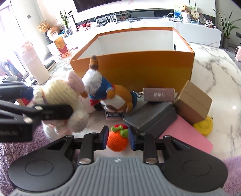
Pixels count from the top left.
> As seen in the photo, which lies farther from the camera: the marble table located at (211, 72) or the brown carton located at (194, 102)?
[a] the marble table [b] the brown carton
[a] the marble table
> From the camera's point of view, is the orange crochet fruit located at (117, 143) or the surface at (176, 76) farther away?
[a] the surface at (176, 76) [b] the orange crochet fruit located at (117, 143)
[a] the surface at (176, 76)
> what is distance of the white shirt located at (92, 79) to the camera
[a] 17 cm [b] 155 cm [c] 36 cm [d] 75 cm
[a] 17 cm
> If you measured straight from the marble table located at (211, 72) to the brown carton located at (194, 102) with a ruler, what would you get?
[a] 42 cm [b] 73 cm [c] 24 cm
[c] 24 cm
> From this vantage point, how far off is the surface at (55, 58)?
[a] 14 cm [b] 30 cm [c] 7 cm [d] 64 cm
[d] 64 cm
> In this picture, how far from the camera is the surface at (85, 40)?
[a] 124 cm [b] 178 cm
[b] 178 cm
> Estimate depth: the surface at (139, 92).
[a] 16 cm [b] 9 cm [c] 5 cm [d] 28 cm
[d] 28 cm
